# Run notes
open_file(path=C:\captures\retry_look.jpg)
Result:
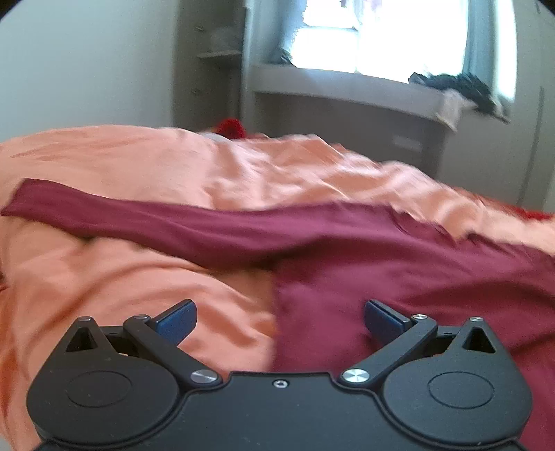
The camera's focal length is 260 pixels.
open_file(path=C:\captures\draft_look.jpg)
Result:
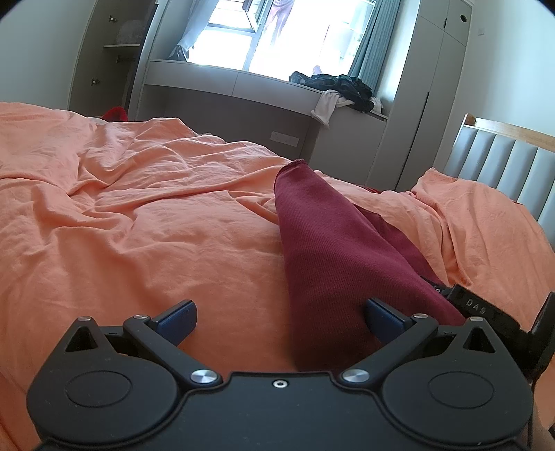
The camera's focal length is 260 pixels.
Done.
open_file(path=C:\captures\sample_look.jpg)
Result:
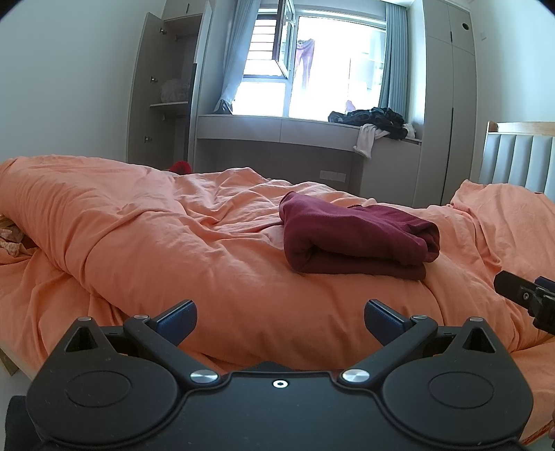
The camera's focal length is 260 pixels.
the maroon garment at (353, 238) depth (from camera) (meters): 0.29
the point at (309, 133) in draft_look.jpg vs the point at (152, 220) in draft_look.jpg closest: point at (152, 220) in draft_look.jpg
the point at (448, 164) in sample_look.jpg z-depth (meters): 1.83
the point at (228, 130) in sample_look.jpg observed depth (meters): 1.93
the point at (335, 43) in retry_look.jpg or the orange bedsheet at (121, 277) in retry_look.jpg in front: orange bedsheet at (121, 277) in retry_look.jpg
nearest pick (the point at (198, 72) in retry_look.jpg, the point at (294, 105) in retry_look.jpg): point at (198, 72) in retry_look.jpg
